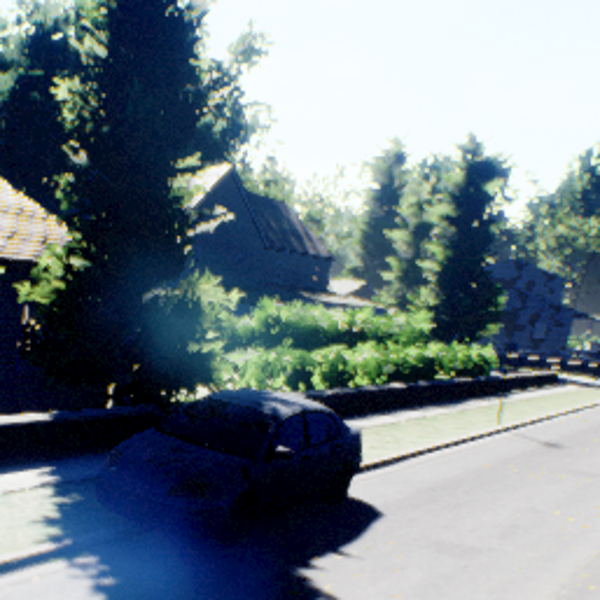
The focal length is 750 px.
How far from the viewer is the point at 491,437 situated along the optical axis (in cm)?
2117

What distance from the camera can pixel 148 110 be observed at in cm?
1486

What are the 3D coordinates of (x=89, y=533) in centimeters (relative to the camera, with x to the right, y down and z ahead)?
(-253, 279, 837)

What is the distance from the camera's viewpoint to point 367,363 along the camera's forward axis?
24.5m

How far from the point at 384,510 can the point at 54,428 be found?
18.4 feet

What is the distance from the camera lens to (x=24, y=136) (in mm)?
56595

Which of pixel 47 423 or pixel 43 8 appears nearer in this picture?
pixel 47 423

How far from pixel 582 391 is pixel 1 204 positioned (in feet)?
105

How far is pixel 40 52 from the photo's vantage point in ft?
201

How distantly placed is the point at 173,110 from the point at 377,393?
11539 millimetres

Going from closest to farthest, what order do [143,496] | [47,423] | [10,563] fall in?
[10,563] → [143,496] → [47,423]

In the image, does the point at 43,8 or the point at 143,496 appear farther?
the point at 43,8

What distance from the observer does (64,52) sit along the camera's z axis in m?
63.1

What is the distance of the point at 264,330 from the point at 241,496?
23.6 meters

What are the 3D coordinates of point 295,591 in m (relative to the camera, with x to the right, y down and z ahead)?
(-0.06, 3.13, 7.71)

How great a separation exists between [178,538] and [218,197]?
4107 cm

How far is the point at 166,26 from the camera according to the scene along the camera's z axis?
1484cm

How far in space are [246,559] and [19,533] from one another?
2713 mm

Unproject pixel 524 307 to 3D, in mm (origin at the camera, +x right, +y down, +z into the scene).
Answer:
(20947, 1440, 79069)

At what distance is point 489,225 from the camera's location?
59.3m

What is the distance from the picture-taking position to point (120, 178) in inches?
603

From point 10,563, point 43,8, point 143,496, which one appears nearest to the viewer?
point 10,563
